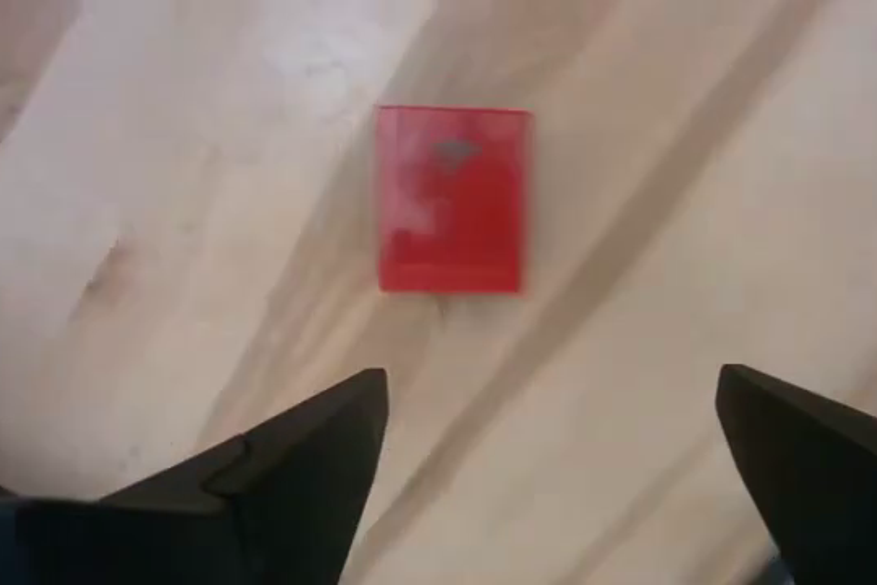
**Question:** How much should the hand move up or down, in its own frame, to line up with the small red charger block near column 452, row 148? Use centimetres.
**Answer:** 4.4 centimetres up

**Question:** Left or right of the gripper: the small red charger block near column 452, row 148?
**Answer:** left

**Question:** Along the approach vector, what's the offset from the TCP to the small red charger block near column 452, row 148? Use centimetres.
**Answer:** around 6.0 centimetres

